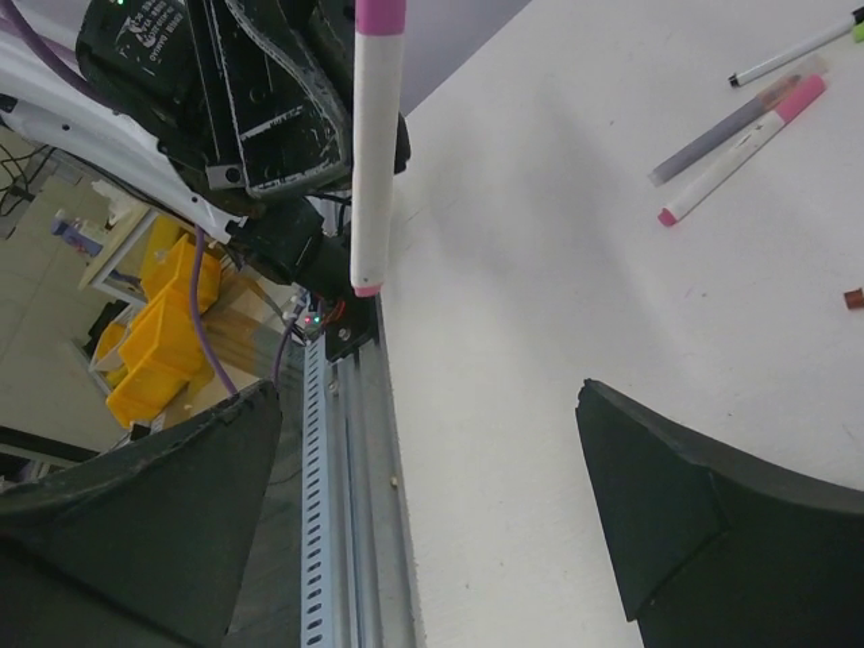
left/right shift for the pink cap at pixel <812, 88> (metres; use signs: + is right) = +0.235
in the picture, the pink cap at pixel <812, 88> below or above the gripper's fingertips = above
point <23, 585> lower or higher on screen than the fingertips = lower
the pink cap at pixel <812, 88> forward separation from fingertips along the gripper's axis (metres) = 0.239
